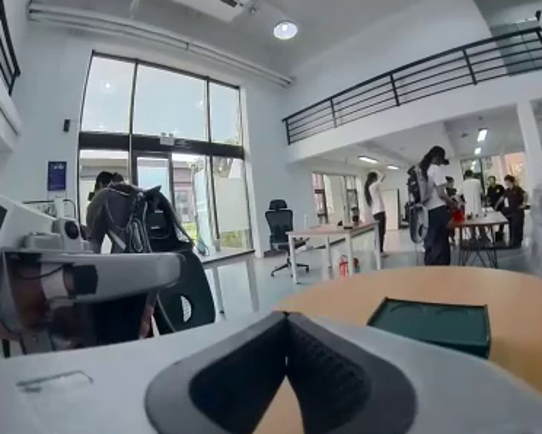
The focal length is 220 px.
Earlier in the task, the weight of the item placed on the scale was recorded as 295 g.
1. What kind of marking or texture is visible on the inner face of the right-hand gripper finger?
A raised, grid-like texture
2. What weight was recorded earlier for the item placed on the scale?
295 g
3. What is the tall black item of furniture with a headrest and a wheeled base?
An office chair
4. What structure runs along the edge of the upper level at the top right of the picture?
It is a black metal railing with horizontal bars.
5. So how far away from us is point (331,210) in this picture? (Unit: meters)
6.28
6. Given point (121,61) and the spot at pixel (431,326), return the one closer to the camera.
spot at pixel (431,326)
